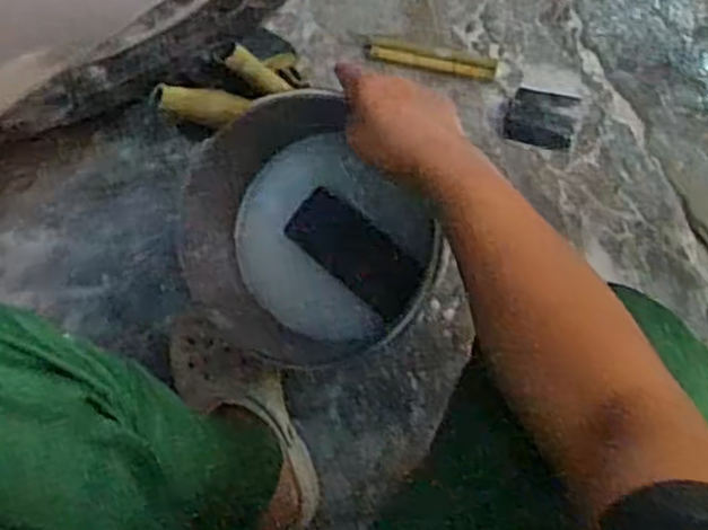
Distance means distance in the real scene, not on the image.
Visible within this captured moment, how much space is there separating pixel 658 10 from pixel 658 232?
23.3 centimetres

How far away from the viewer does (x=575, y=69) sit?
0.897m

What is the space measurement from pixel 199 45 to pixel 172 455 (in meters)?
0.457

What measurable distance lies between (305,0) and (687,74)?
42.0cm

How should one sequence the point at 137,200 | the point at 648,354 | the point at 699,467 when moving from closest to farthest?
the point at 699,467
the point at 648,354
the point at 137,200

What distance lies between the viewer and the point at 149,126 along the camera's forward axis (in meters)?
0.997

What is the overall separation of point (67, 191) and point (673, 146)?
0.684 m

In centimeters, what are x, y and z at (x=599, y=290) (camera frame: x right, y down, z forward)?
(15.4, 1.6, 53.4)

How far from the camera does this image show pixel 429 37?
93.1 centimetres

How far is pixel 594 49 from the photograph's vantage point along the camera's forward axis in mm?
892

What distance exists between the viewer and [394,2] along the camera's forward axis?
3.096 feet

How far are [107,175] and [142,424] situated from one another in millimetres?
485

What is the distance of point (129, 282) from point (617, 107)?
578 mm

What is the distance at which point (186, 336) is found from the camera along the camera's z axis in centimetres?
95.3

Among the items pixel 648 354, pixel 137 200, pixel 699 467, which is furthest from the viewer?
pixel 137 200

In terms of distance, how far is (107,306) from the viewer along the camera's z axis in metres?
1.015

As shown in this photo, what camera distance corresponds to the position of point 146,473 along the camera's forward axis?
1.945ft

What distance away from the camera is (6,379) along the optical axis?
517 mm

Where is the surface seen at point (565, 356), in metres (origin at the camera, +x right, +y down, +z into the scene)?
(0.129, 0.056, 0.523)

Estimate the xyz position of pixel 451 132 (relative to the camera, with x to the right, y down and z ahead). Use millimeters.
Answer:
(72, -98, 632)

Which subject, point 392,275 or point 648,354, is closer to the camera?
point 648,354

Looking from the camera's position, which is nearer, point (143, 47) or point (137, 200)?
point (143, 47)
